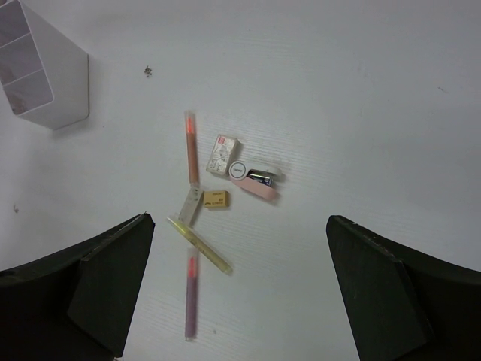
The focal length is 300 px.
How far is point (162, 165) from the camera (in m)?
0.455
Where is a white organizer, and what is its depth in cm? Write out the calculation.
Location: (43, 68)
Opposite edges: (44, 20), (44, 125)
Size in pixels = 125 - 20 = 105 px
Real size ≈ 17.1 cm
Depth = focal length × real size / size in pixels = 300 × 17.1 / 105 = 48.9 cm
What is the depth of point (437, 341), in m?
0.067
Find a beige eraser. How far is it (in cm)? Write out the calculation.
Location: (214, 198)
Opposite edges: (204, 198), (228, 198)
Size in pixels = 228 - 204 = 24 px
Real size ≈ 3.4 cm
Depth = focal length × real size / size in pixels = 300 × 3.4 / 24 = 42.5 cm
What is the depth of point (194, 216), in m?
0.419
